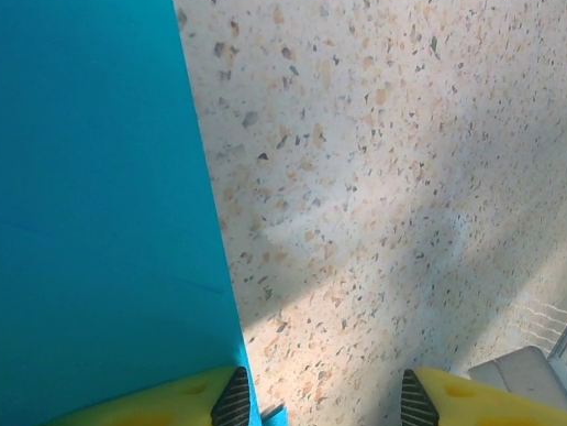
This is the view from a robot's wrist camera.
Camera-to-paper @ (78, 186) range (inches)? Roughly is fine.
2
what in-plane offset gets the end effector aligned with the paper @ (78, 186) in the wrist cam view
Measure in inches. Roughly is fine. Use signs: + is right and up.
-1, +2
